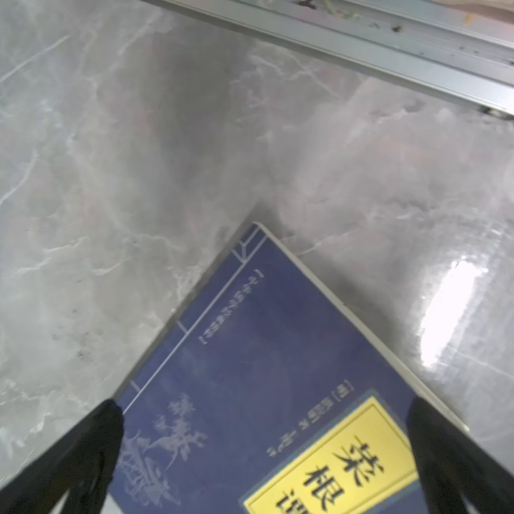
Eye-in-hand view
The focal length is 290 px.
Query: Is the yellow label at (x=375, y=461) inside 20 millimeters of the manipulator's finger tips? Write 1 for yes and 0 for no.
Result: 0
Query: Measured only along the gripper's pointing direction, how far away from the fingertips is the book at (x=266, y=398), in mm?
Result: Roughly 32 millimeters.
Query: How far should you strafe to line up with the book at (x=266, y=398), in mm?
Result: 4 millimeters to the right or so.
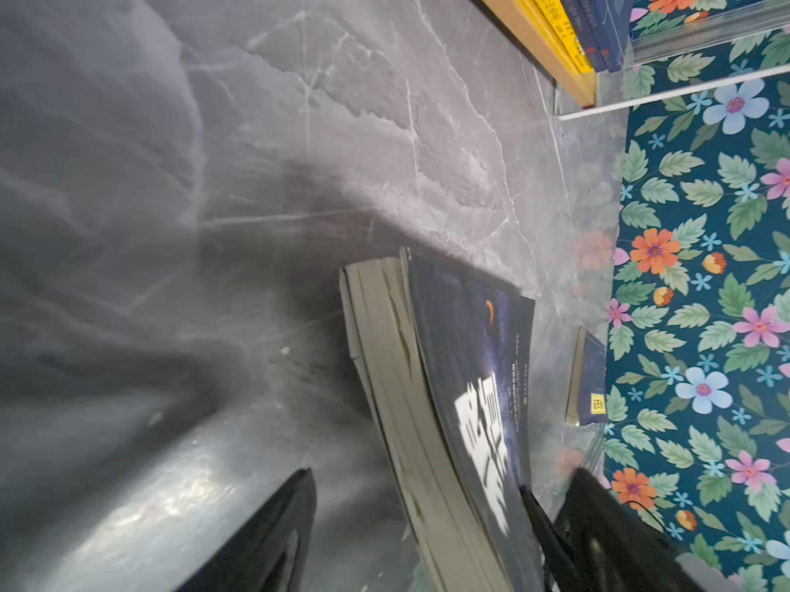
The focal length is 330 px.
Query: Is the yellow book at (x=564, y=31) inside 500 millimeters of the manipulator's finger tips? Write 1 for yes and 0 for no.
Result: 1
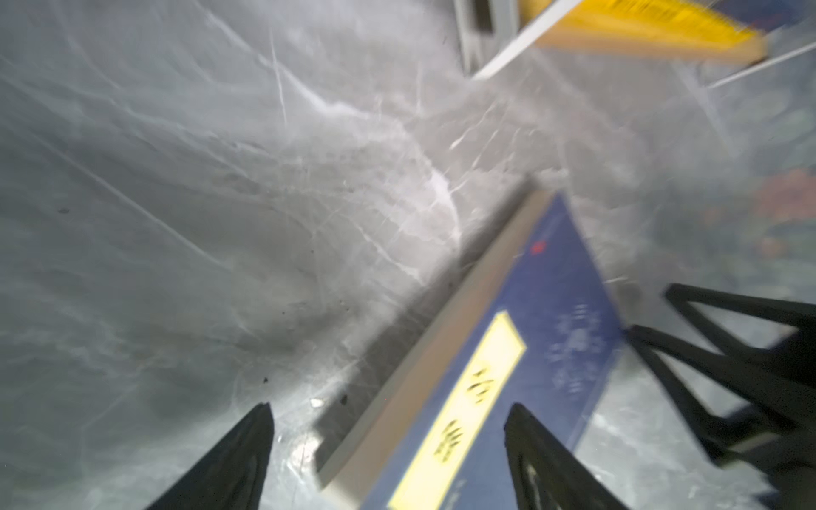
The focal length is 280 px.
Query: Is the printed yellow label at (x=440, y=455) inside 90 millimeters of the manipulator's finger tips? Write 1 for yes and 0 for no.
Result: 1
